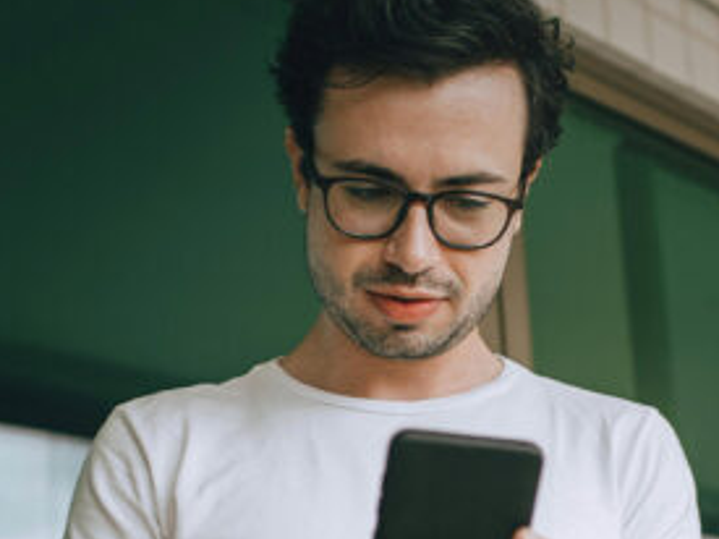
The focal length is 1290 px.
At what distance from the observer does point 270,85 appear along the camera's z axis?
155 centimetres

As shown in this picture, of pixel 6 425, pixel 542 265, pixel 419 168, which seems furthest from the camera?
pixel 542 265

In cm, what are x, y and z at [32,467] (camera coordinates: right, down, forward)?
(-32, 19, 128)

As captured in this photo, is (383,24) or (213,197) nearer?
(383,24)

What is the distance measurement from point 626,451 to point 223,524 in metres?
0.29

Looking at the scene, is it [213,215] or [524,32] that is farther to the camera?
[213,215]

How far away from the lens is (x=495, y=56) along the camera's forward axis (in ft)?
3.01

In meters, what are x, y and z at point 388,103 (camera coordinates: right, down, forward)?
(0.02, -0.11, 0.88)

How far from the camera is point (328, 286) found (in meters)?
0.89

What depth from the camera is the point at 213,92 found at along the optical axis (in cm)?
149

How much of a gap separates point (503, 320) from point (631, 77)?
1.79 ft

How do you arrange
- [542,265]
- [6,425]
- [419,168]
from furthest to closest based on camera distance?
[542,265] → [6,425] → [419,168]

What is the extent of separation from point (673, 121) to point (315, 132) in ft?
4.22

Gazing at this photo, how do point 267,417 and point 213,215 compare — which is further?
point 213,215

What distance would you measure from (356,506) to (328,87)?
291 mm

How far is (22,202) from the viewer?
129 cm

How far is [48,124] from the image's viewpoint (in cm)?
132

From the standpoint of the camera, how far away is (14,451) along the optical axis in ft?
4.14

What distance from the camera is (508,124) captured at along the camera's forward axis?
0.91 metres

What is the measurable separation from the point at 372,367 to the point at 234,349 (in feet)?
1.64

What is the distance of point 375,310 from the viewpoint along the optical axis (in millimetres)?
879

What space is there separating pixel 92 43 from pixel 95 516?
68cm

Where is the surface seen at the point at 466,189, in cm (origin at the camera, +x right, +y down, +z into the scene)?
(7, -5, 88)
